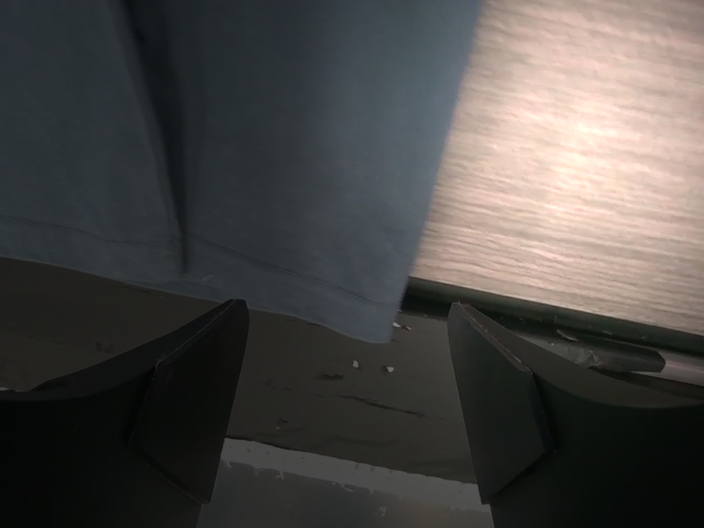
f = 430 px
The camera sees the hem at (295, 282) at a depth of 21.0 cm.
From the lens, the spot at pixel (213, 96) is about 18.1 cm away.
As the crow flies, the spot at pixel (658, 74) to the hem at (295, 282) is 17.2 cm.
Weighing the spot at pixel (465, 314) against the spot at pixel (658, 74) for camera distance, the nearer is the spot at pixel (465, 314).
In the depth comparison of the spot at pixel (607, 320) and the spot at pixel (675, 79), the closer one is the spot at pixel (675, 79).
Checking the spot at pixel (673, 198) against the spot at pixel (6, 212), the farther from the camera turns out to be the spot at pixel (6, 212).
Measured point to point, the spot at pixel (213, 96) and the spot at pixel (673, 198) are 19.9 cm apart.
